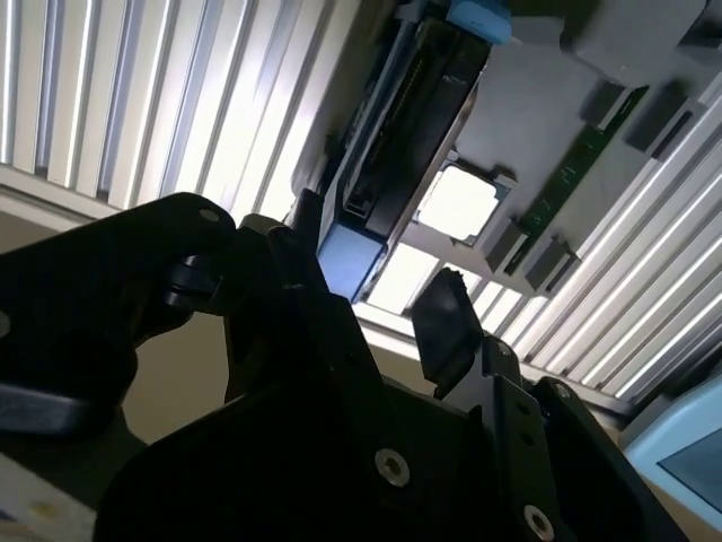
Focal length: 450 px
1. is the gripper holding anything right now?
no, there doesn't seem to be anything between its fingers.
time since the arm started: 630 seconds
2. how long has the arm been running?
it's been running for 630 seconds.
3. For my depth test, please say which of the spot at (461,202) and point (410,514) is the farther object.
the spot at (461,202)
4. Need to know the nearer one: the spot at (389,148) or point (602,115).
the spot at (389,148)
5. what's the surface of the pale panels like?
they're ribbed, with straight parallel ridges running across them.
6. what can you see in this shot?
black gripper, pale ribbed panels, dark bar with blue ends, green strip, bright white square, light blue object
